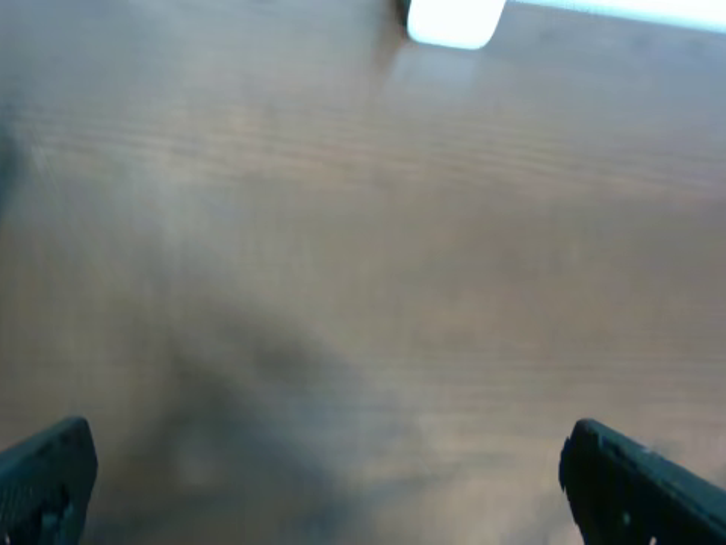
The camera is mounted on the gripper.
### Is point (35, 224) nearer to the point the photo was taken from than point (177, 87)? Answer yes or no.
Yes.

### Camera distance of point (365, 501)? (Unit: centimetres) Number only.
20

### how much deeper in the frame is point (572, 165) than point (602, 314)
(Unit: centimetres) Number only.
9

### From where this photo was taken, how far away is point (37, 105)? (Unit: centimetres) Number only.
29

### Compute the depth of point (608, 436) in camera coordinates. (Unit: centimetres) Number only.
9

